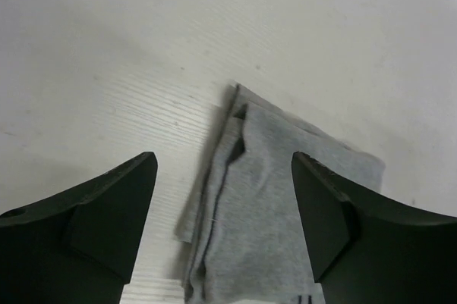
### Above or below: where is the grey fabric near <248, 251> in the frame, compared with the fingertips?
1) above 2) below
2)

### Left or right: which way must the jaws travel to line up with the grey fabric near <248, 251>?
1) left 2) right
2)

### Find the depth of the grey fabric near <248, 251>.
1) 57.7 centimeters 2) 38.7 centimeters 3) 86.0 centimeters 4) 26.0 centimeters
4)

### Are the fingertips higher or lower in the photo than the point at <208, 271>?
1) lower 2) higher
2)

